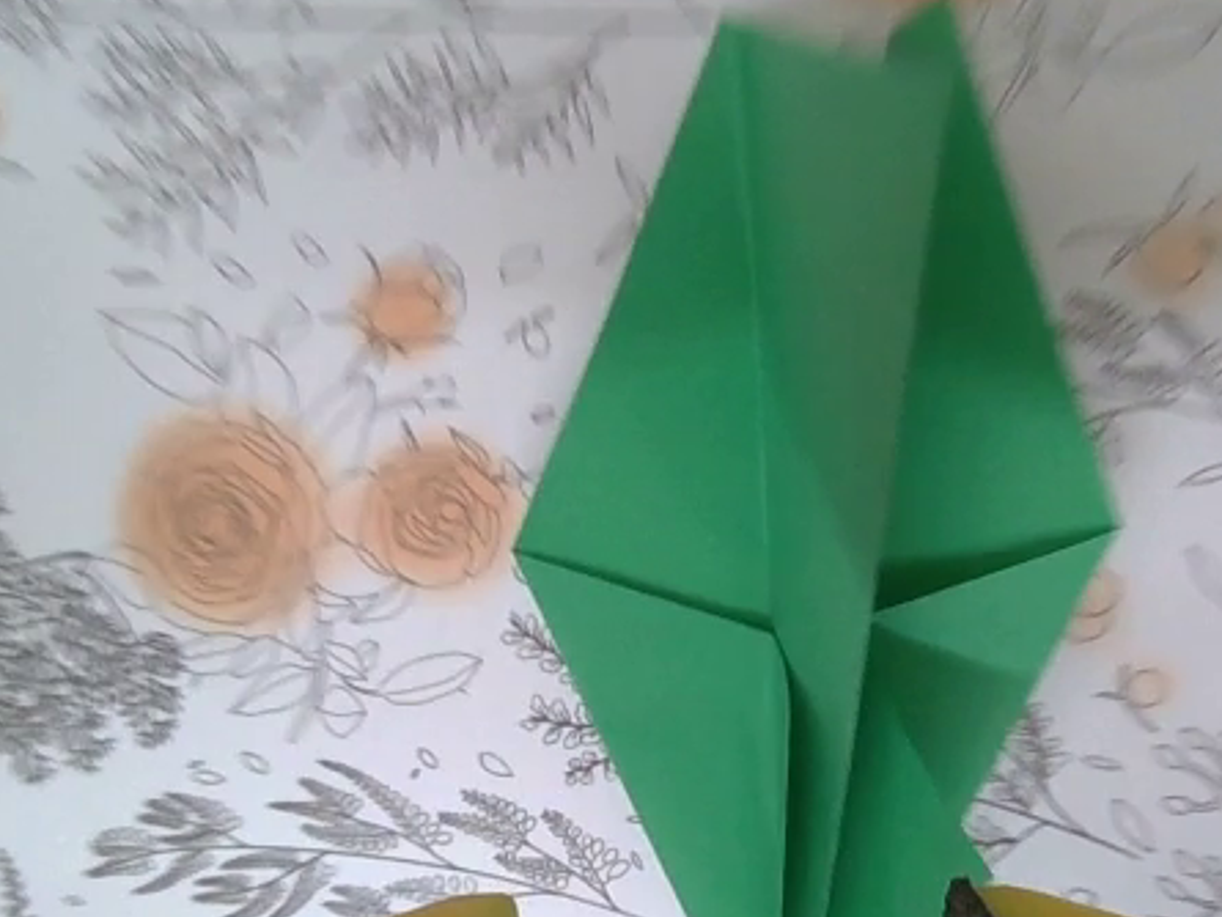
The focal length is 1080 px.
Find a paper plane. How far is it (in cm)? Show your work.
Pixel: (816, 558)
Edge pixels: (550, 460), (1053, 651)
Size in the image = sqrt((1053 - 550)**2 + (651 - 460)**2) = 538 px
True size ~ 9.7 cm
Depth = focal length * true size / size in the image = 1080 * 9.7 / 538 = 19.5 cm
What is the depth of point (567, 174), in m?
0.193
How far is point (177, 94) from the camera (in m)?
0.196
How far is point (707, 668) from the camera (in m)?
0.195
